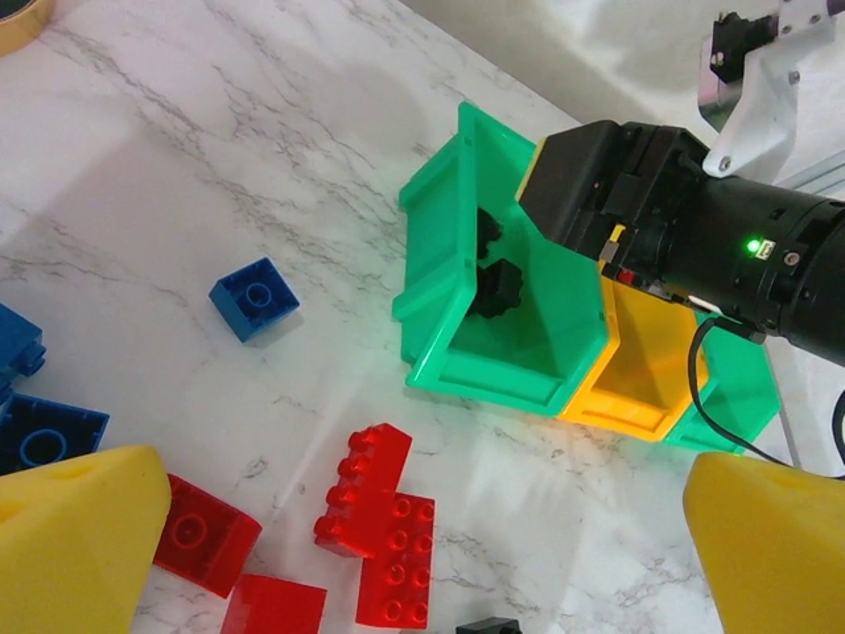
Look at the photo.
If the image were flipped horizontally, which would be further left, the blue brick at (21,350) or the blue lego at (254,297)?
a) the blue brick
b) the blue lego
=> b) the blue lego
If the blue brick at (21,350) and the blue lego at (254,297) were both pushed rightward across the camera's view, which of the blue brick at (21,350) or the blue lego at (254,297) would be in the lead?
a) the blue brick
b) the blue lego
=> b) the blue lego
